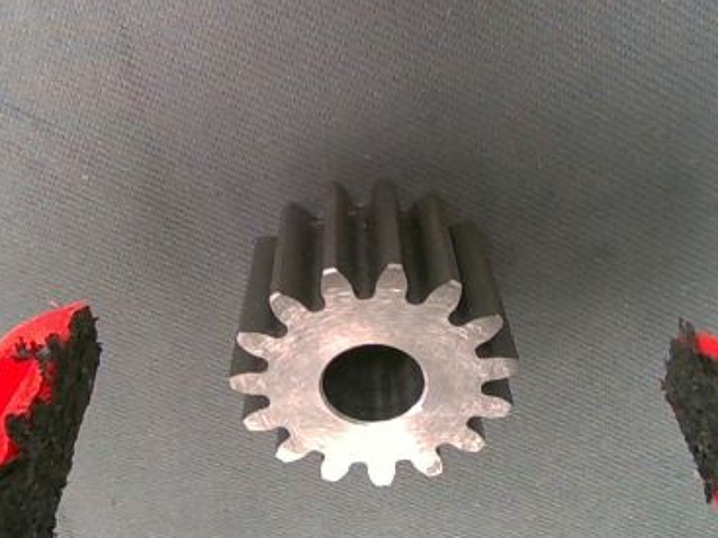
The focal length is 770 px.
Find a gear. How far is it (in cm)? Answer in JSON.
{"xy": [376, 355], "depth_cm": 12.1}
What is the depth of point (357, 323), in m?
0.110
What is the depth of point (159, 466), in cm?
16.0
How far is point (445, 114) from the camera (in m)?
0.123
